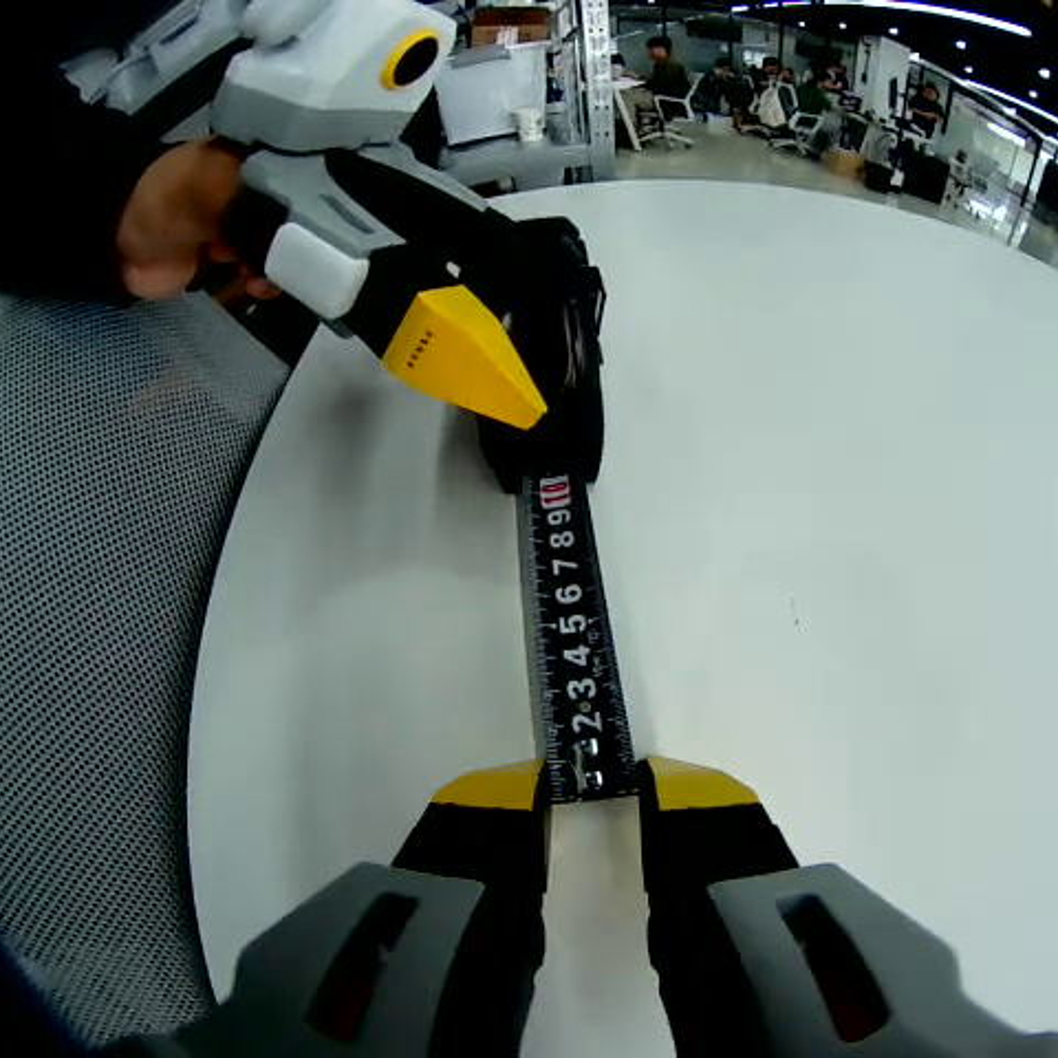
Can I get the width of the tape measure near <587, 739>?
2.3 centimetres
